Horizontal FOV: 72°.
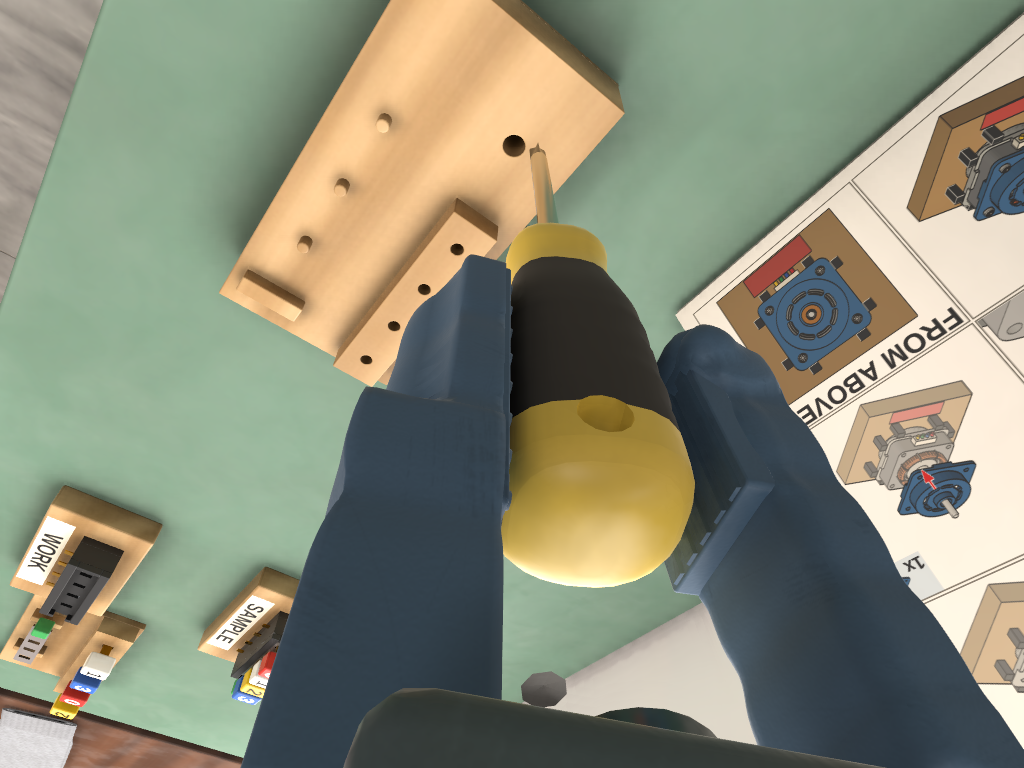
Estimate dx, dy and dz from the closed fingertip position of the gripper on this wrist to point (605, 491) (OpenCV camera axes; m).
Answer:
(0.017, 0.027, -0.050)

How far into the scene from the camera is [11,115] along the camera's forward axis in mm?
1135

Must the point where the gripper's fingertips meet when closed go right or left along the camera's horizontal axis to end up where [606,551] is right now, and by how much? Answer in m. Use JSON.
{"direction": "right", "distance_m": 0.018}

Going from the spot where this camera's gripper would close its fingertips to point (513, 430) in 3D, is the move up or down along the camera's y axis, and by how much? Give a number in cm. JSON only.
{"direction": "down", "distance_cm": 1.8}

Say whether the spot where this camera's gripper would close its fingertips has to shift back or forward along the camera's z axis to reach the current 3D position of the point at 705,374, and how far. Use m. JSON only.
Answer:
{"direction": "back", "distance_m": 0.019}

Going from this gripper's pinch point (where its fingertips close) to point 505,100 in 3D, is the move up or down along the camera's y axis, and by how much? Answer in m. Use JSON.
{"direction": "up", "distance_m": 0.107}

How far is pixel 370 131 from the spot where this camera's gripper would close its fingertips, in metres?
0.190

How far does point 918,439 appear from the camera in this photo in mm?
307

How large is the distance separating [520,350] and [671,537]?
42mm

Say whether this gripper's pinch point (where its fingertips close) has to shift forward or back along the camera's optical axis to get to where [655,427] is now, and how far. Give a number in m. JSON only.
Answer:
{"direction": "back", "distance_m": 0.043}

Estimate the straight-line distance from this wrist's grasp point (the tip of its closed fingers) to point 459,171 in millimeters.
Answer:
184

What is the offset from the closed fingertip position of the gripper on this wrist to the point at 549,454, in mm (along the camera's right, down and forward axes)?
(9, 21, -48)

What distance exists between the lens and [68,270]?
397 millimetres

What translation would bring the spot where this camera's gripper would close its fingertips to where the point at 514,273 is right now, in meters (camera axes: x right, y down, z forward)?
(0.004, -0.015, 0.017)

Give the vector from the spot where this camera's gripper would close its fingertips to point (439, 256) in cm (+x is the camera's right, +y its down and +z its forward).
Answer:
(-3.0, -4.8, 17.6)

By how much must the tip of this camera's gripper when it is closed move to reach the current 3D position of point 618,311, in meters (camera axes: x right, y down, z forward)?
(0.025, -0.003, -0.013)

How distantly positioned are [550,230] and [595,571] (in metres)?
0.094

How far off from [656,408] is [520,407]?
0.022m

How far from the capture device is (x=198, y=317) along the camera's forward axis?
416 millimetres

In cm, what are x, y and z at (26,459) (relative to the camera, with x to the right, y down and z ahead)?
(-34.7, 5.4, 50.4)
